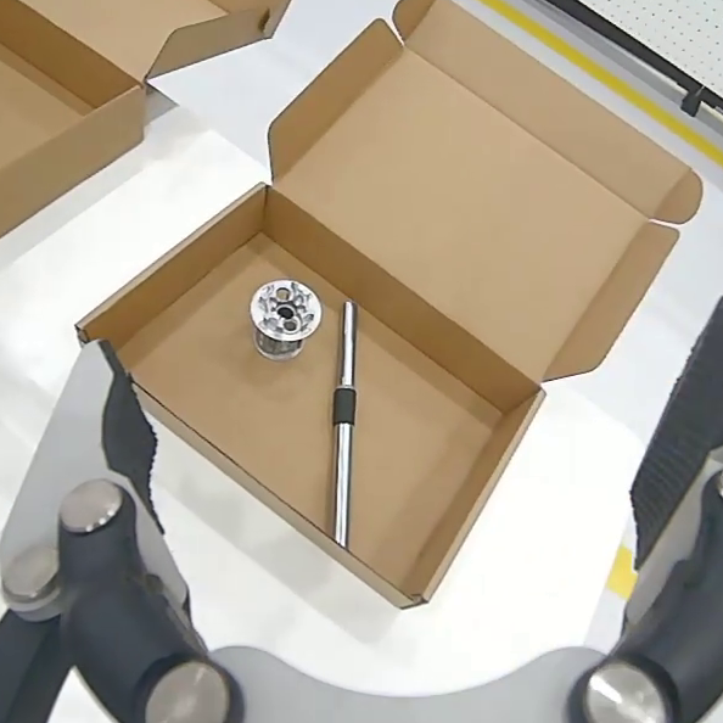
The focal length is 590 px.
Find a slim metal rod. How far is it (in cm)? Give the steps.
Location: (346, 394)
Edges: (337, 541), (350, 299)
Span in pixels = √((350 - 337)² + (541 - 299)²) = 242 px
Physical span ≈ 19.9 cm
Depth = focal length × physical span / span in pixels = 590 × 19.9 / 242 = 48.5 cm
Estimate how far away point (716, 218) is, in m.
1.54
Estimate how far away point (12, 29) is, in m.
0.56
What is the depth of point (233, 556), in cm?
42.9
